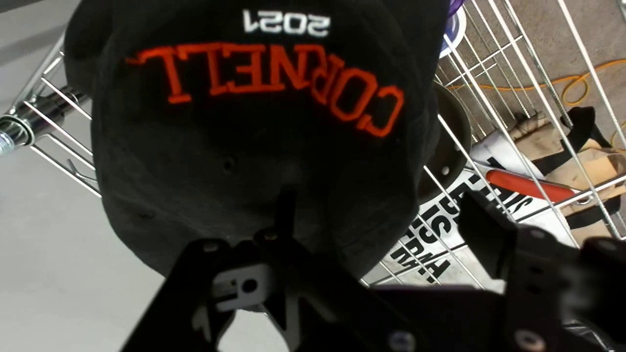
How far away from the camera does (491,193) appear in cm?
60.7

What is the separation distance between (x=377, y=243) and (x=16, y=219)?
2.012ft

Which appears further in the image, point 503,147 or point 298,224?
point 503,147

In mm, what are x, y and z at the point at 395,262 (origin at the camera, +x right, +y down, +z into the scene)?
(162, 173, 723)

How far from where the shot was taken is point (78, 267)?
568 mm

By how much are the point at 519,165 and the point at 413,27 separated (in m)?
0.533

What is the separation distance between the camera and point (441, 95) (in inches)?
21.25

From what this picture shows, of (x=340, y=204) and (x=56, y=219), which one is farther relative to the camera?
(x=56, y=219)

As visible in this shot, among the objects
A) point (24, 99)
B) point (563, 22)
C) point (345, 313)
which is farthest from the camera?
point (563, 22)

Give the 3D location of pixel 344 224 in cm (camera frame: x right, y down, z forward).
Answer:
(1.2, 2.1, 15.5)

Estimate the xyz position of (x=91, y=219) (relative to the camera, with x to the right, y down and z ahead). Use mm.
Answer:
(-386, 74, 619)

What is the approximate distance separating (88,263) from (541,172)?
0.752m

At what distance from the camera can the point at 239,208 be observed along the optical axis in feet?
0.500

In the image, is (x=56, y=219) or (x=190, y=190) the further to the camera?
(x=56, y=219)

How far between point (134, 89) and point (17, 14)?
0.850m

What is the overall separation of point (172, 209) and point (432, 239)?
0.584m

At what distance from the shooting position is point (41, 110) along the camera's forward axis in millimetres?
291

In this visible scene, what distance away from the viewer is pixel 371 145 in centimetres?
14.8

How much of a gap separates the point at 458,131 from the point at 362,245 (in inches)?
18.58

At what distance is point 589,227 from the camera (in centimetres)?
67.6

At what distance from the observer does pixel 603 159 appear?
23.14 inches

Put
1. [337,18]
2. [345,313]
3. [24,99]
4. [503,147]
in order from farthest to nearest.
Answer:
[503,147] > [24,99] > [337,18] > [345,313]

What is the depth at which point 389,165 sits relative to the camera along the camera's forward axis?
151mm
